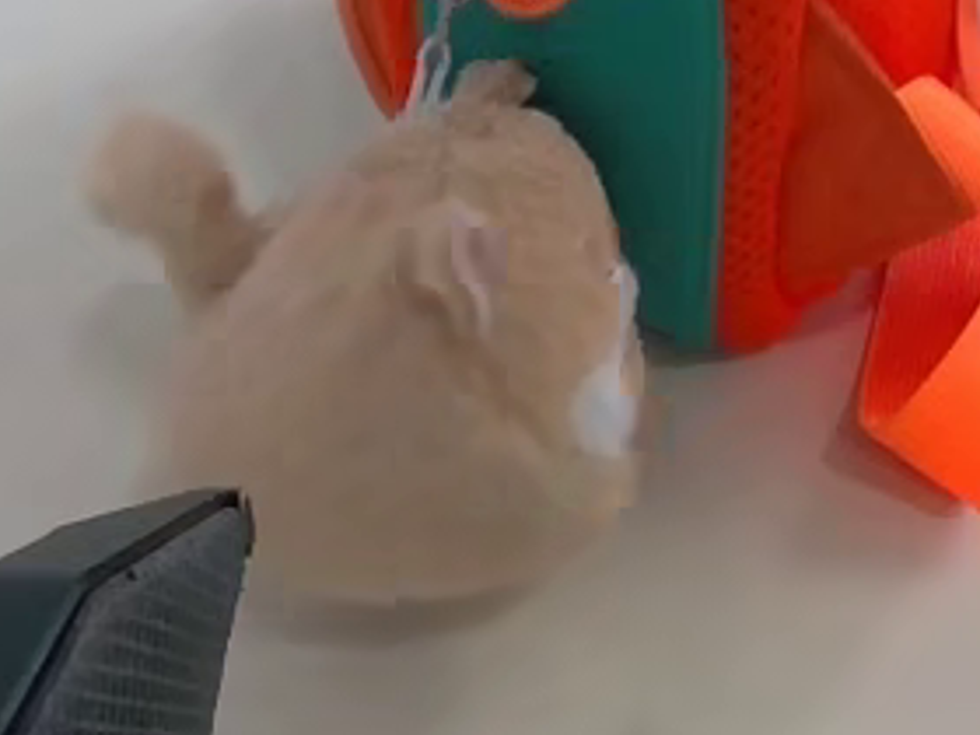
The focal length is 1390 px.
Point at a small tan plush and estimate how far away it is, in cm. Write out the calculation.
Location: (411, 351)
Opposite edges: (173, 376), (634, 311)
Span in pixels = sqrt((634 - 173)**2 + (376 - 311)**2) = 466 px
True span ~ 6.4 cm
Distance = focal length * true span / span in pixels = 1390 * 6.4 / 466 = 19.1 cm
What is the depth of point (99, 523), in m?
0.092
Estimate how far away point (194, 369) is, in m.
0.186
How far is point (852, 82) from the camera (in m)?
0.202
